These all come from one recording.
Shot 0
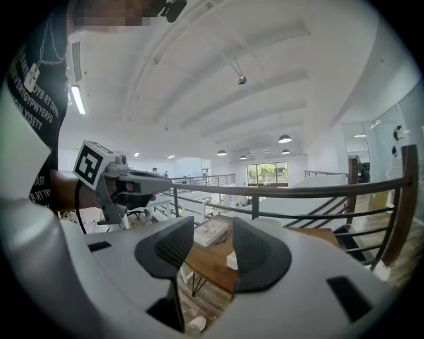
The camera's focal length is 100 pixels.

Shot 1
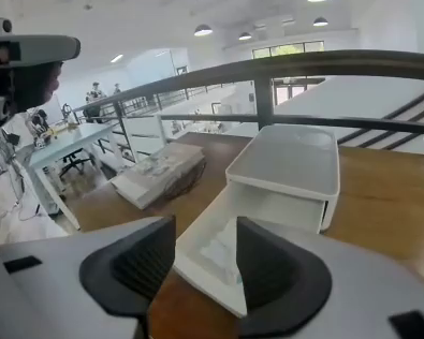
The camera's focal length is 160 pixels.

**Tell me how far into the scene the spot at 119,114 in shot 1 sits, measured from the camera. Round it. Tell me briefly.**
The camera is 1.4 meters from the spot at 119,114 in shot 1.

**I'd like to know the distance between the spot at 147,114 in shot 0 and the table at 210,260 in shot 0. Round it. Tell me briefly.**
The distance is about 5.0 meters.

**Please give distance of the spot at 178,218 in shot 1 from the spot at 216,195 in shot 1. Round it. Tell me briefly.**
About 0.1 meters apart.

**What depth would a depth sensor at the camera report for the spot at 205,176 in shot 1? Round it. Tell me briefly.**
Roughly 0.5 meters.

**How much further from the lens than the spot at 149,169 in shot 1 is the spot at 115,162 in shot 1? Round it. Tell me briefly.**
That's about 1.7 meters.

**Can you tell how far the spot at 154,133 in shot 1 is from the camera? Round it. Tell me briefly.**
Close to 0.9 meters.

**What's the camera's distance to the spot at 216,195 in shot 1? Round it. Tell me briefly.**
0.4 meters or so.

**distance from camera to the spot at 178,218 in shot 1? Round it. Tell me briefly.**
Depth: 0.4 meters.

